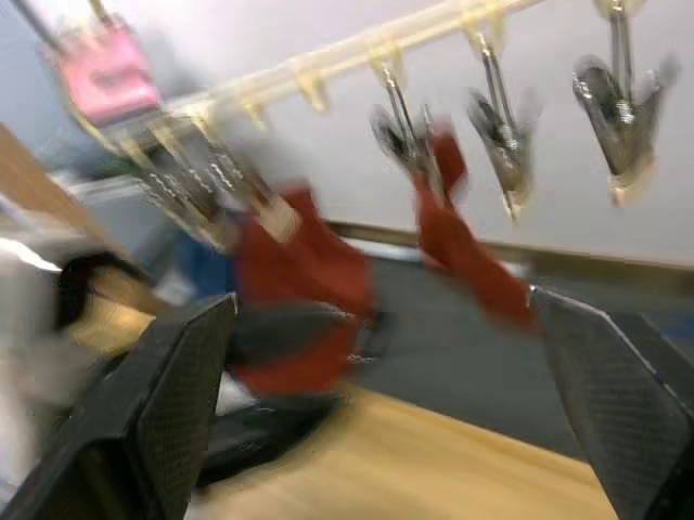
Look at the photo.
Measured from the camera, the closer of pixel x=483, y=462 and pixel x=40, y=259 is pixel x=40, y=259.
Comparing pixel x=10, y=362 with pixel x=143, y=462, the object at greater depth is pixel x=10, y=362.
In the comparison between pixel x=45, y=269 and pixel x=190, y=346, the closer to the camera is pixel x=190, y=346.
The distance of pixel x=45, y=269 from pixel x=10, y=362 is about 2.2 inches.
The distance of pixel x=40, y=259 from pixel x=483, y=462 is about 12.0 inches.
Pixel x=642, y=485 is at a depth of 2.6 inches.
